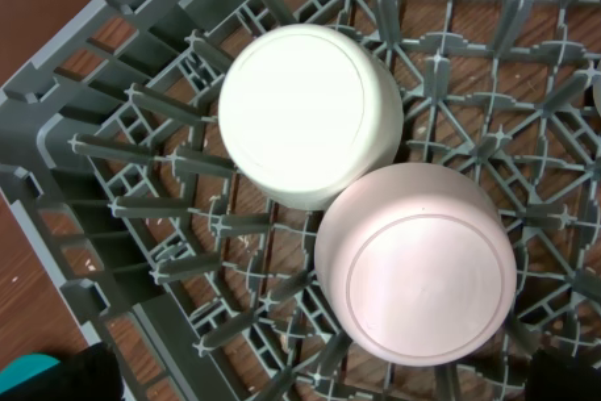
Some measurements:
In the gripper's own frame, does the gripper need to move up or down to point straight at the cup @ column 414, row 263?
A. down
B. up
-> A
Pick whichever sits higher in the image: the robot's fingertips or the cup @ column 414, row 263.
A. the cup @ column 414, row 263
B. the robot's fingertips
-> A
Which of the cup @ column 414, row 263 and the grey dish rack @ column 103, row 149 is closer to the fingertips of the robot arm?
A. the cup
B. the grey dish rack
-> A
